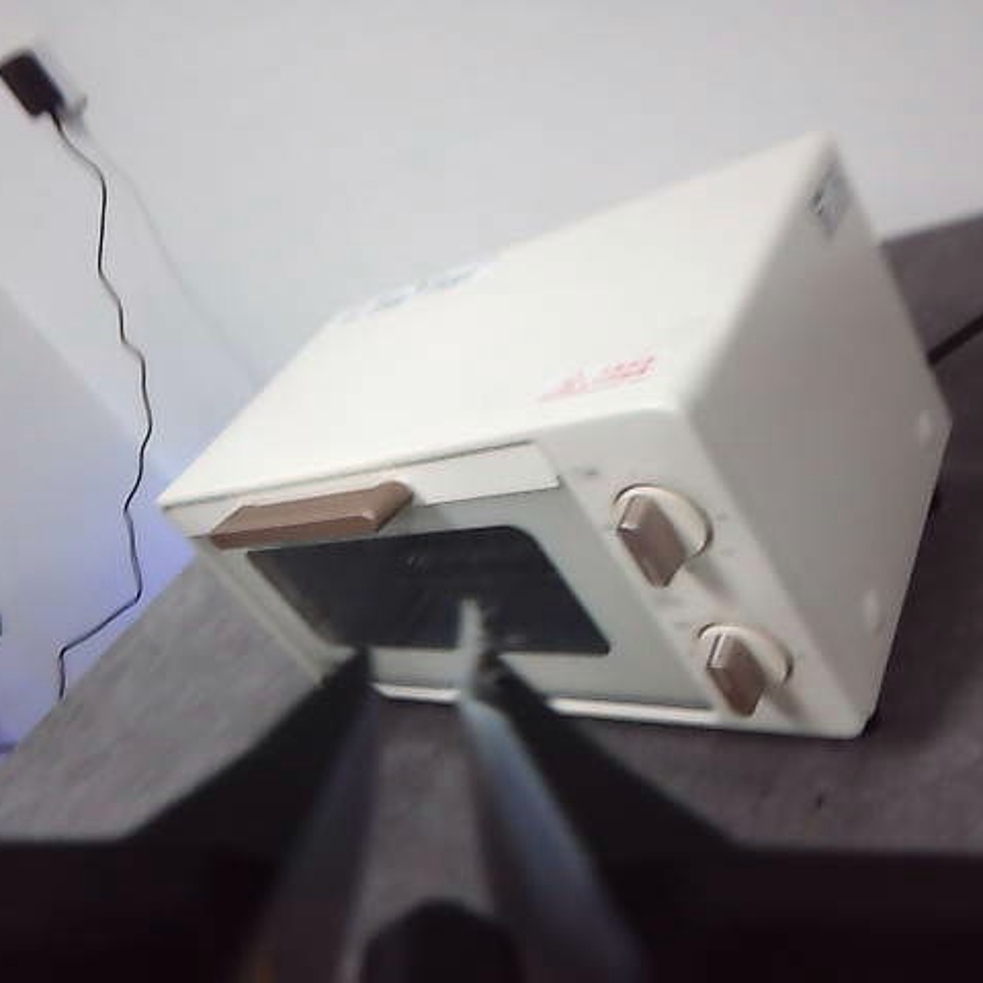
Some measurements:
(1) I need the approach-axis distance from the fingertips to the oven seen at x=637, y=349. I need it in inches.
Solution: The oven seen at x=637, y=349: 8.7 inches.
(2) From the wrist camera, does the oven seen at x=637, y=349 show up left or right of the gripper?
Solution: Going by the photo, right.
